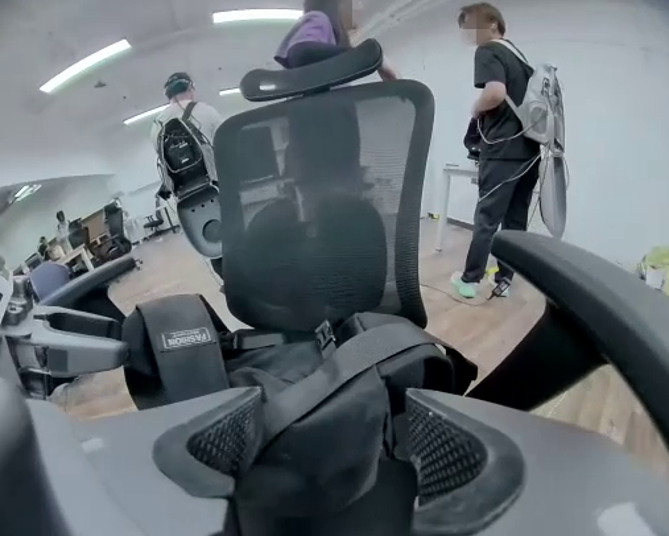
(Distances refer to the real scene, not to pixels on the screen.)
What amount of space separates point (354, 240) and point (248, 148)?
335 mm

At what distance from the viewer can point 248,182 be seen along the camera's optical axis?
42.3 cm

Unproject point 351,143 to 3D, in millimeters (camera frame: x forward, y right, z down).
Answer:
(369, 34, -250)

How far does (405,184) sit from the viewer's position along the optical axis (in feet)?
1.156

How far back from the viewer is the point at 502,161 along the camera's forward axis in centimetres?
78.8

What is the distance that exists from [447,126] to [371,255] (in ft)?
9.240

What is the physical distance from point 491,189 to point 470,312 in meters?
0.717

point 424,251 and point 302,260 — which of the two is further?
point 424,251

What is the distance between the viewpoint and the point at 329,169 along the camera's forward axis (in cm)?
38.4

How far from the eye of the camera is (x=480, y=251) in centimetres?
102.6

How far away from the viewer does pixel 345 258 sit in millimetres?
394

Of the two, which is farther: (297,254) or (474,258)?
(474,258)

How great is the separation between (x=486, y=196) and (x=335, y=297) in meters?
1.083

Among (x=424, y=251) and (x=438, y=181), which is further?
(x=438, y=181)

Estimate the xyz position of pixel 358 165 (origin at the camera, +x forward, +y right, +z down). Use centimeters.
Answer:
(37.0, 4.6, -20.0)

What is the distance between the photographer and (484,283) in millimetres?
1303

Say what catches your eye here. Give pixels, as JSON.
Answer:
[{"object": "bag", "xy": [306, 384]}]

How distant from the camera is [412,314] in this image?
38.8cm
